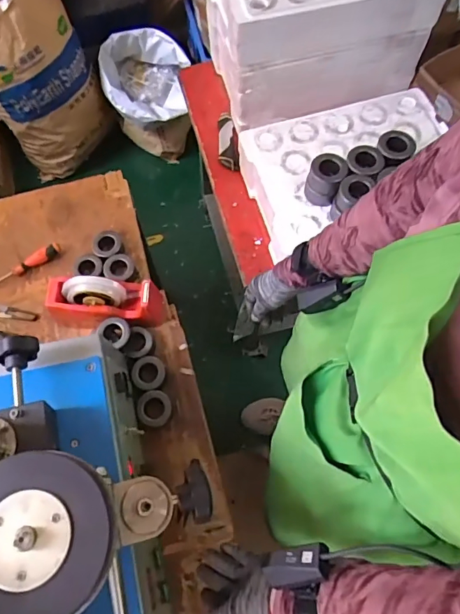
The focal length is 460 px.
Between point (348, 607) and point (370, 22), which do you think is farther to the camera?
point (370, 22)

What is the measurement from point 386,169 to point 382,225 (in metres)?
0.312

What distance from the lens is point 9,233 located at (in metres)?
0.966

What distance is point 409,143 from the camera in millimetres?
767

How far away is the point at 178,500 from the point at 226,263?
3.057 ft

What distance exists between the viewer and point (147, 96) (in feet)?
5.501

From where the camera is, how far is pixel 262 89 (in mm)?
855

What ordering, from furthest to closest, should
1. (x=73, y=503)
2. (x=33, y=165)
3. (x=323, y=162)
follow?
(x=33, y=165) > (x=323, y=162) > (x=73, y=503)

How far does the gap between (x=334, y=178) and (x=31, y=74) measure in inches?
45.34

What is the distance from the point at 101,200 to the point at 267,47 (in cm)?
46.6

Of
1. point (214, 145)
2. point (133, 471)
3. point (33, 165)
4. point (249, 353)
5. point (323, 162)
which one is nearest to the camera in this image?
point (133, 471)

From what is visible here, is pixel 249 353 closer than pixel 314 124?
No

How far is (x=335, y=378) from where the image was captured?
0.533 m

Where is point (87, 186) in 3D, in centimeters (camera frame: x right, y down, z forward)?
(-31.8, -26.9, 99.1)

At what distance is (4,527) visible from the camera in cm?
38.2

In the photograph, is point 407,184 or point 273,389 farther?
point 273,389

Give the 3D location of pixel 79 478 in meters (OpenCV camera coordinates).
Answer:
(-0.134, 0.150, 0.411)

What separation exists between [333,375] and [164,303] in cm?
44.7

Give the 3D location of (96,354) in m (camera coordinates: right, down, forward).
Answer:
(-0.201, 0.071, 0.688)

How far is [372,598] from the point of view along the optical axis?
0.446 metres

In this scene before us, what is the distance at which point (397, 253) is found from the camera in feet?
1.151

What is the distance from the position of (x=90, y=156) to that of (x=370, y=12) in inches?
47.88

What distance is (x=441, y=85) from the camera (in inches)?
77.30
